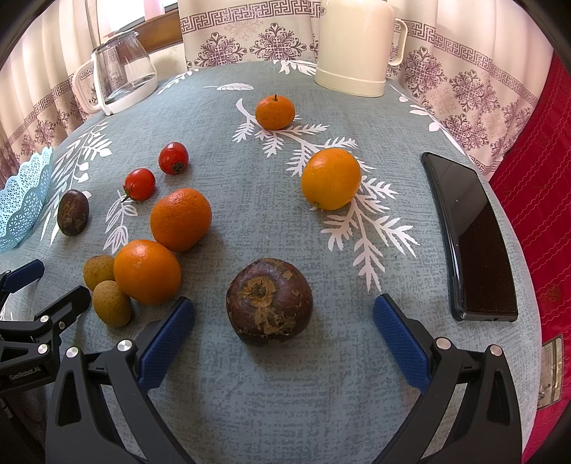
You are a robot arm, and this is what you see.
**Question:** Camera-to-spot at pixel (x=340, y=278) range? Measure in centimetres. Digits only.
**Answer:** 11.6

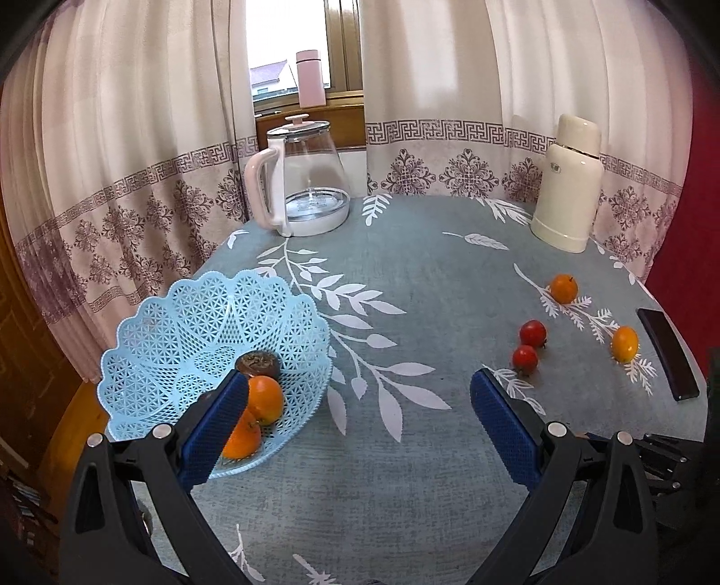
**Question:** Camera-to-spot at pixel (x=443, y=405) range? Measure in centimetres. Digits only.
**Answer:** 20.9

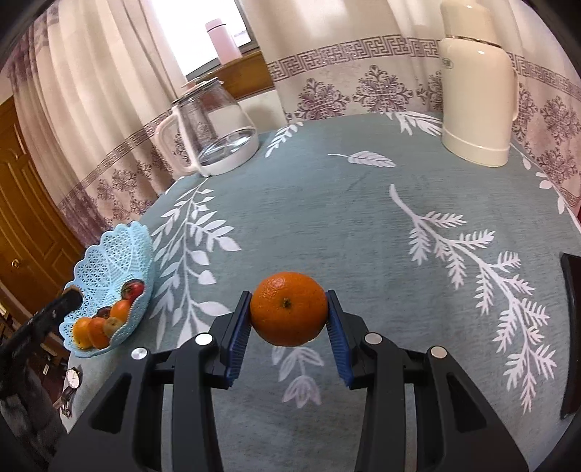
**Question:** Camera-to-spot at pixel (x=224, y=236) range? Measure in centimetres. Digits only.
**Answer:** 27.6

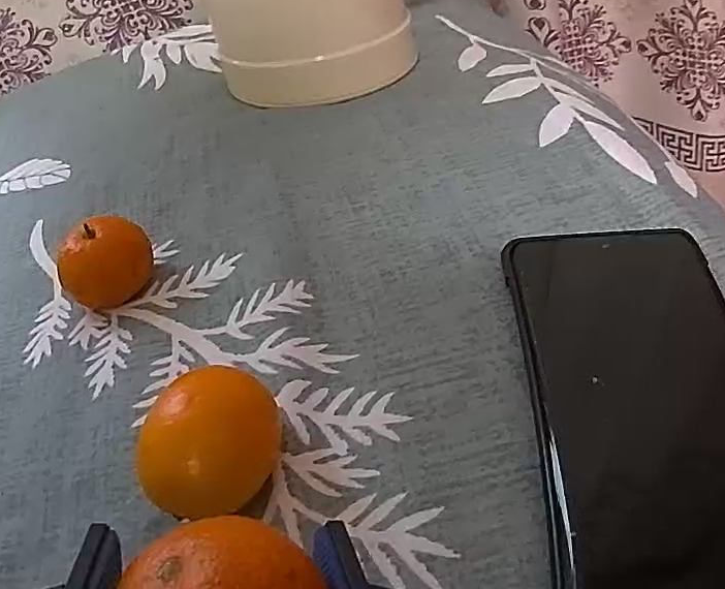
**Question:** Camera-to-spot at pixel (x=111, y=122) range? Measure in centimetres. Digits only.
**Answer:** 38.9

